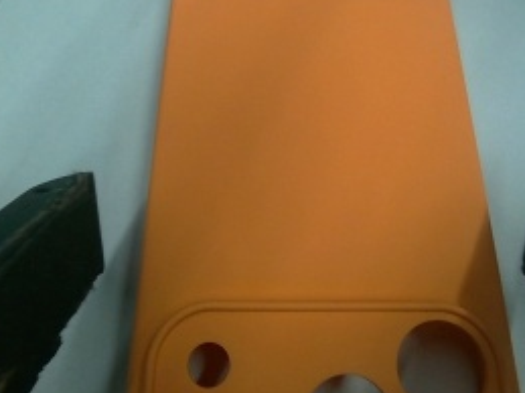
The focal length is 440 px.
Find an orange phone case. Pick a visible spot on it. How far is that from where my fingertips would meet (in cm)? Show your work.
Where the fingertips would meet: at (311, 189), depth: about 11.4 cm
Orange phone case: at (319, 248), depth: about 9.2 cm
Forward = object depth - fingertip depth = 9.2 - 11.4 = -2.2 cm
Right of the fingertips: about 0.0 cm
Down from the fingertips: about 1.1 cm
Total distance = sqrt(forward^2 + right^2 + down^2) = sqrt((-2.2)^2 + 0.0^2 + 1.1^2) = 2.5 cm
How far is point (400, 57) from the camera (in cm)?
11.1
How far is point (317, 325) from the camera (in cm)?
8.5
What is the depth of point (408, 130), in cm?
10.3
